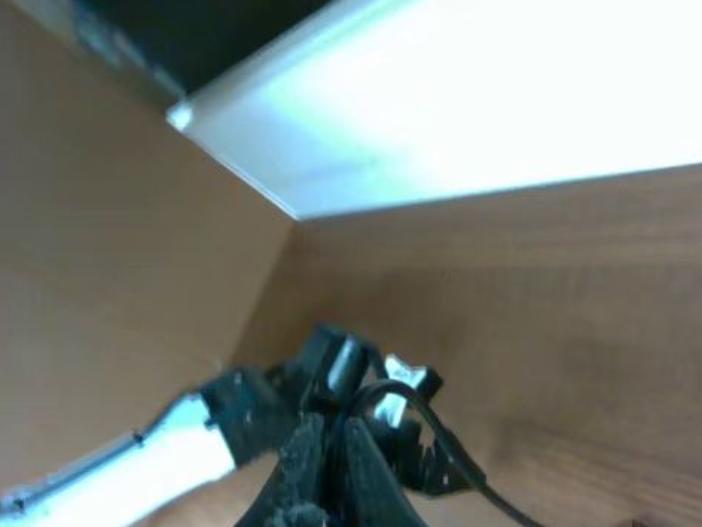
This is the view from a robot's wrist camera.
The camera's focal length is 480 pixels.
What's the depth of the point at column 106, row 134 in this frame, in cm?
98.1 centimeters
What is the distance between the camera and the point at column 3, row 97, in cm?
86.9 centimeters
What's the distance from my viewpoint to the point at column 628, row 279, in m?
0.603 meters
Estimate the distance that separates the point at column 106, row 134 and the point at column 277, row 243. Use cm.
46.1 centimeters
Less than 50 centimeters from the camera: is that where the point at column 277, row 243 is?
no
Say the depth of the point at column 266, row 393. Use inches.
16.7 inches
